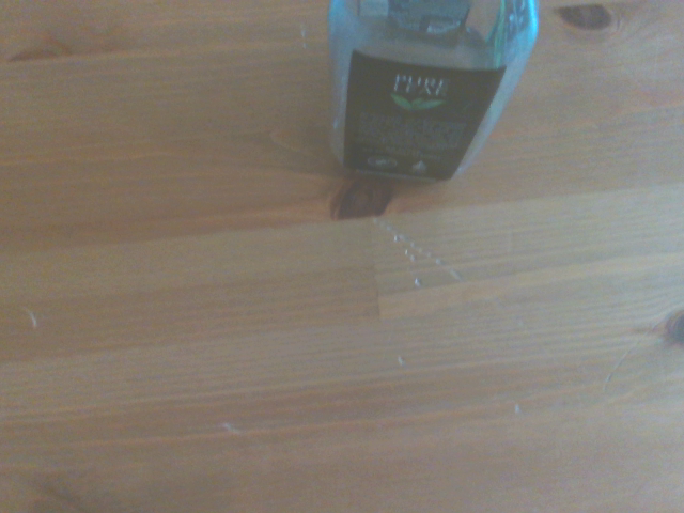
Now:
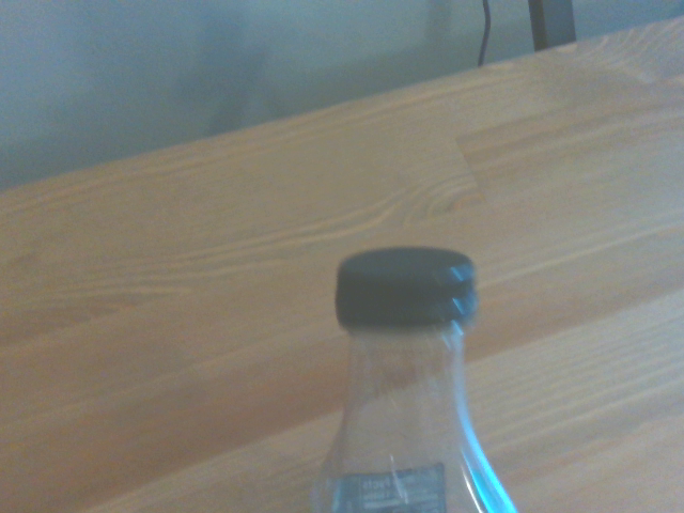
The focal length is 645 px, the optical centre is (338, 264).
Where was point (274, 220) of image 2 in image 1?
out of view
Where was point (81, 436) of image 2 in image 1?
out of view
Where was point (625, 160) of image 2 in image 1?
out of view
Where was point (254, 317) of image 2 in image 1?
out of view
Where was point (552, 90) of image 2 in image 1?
out of view
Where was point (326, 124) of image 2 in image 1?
out of view
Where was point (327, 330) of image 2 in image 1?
out of view
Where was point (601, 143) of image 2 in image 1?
out of view
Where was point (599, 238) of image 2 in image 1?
out of view
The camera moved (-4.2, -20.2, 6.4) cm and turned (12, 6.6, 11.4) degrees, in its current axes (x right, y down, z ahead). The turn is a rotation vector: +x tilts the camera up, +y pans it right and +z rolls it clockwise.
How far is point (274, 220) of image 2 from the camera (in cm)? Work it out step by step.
Match in image 1: out of view, so can't triangulate
Depth by eye ≈ 35.8 cm
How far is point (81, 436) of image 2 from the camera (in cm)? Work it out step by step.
Match in image 1: out of view, so can't triangulate
Depth by eye ≈ 30.1 cm
